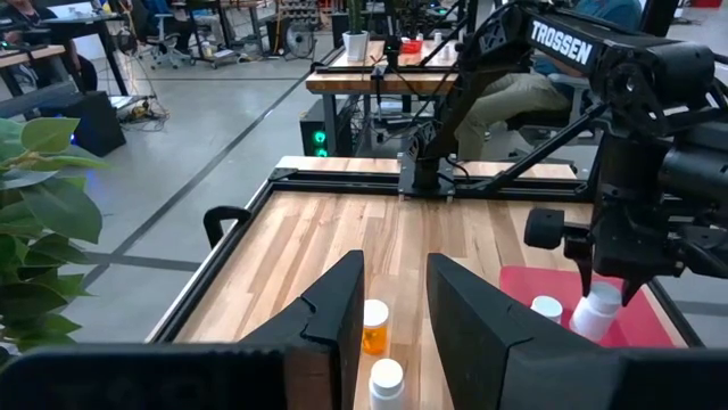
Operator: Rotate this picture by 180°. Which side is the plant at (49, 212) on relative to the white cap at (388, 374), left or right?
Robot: right
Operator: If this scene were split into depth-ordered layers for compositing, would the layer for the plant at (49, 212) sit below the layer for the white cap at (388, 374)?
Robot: no
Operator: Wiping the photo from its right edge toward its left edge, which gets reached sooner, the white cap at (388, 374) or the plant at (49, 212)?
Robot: the white cap
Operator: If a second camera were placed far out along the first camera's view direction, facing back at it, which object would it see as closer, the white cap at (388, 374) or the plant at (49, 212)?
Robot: the white cap
